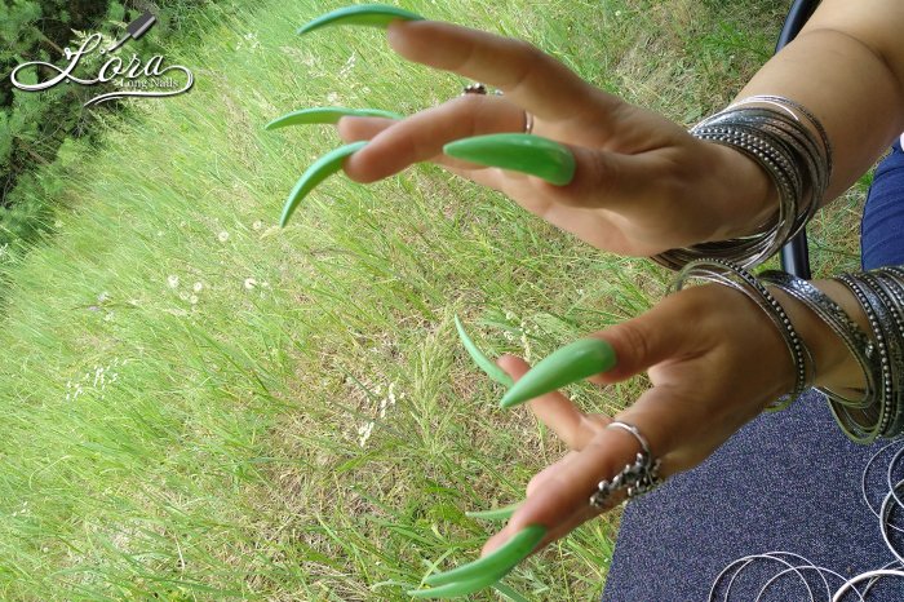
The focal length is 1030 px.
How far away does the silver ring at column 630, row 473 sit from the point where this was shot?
34.0 centimetres
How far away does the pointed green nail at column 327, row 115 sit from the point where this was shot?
39.0 centimetres
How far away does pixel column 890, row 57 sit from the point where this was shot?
50.3 centimetres
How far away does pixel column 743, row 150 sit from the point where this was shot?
41.4 centimetres
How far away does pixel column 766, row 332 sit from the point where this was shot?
38.4 centimetres
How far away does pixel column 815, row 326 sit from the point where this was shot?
40.4 centimetres
